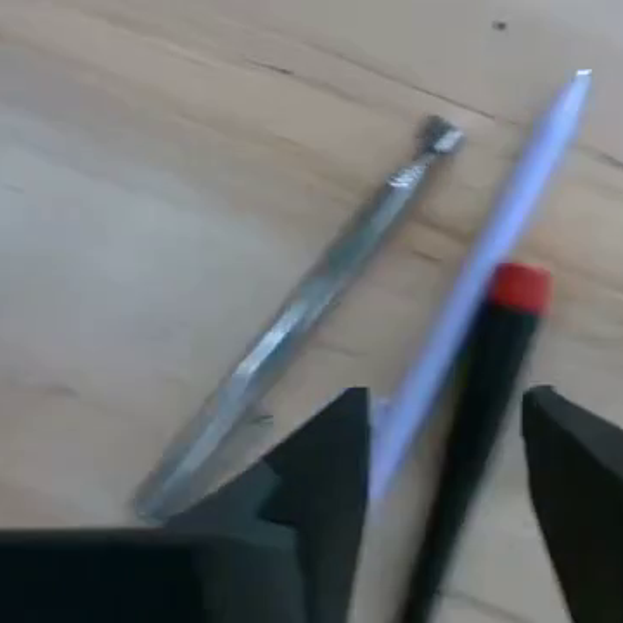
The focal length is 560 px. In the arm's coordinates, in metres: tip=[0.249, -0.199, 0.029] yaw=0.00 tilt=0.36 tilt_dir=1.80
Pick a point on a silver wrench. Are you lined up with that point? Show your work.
Silver wrench: pixel (298, 329)
Where the gripper would land: (447, 383)
Gap right in the picture ≈ -0.040 m
Gap up in the picture ≈ 0.014 m
Picture right, in the arm's axes = (cos(yaw), sin(yaw)) = (cos(0.00), sin(0.00)) = (1.000, 0.000)
Picture up, in the arm's axes = (-sin(yaw), cos(yaw)) = (0.000, 1.000)
Move = gap right × picture right + gap up × picture up = -0.040 × (1.000, 0.000) + 0.014 × (0.000, 1.000) = (-0.040, 0.014) m
Goal = tip + move = (0.249, -0.199) + (-0.040, 0.014) = (0.209, -0.185) m
Length of the move = √((-0.040)² + 0.014²) = 0.042 m
Lined up (within 0.02 m)? 0.042 ≥ 0.02, so no
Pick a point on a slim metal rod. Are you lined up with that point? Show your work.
Slim metal rod: pixel (319, 291)
Where the gripper would land: (447, 383)
Gap right in the picture ≈ -0.034 m
Gap up in the picture ≈ 0.024 m
Picture right, in the arm's axes = (cos(yaw), sin(yaw)) = (cos(0.00), sin(0.00)) = (1.000, 0.000)
Picture up, in the arm's axes = (-sin(yaw), cos(yaw)) = (0.000, 1.000)
Move = gap right × picture right + gap up × picture up = -0.034 × (1.000, 0.000) + 0.024 × (0.000, 1.000) = (-0.034, 0.024) m
Goal = tip + move = (0.249, -0.199) + (-0.034, 0.024) = (0.215, -0.175) m
Length of the move = √((-0.034)² + 0.024²) = 0.042 m
Lined up (within 0.02 m)? 0.042 ≥ 0.02, so no
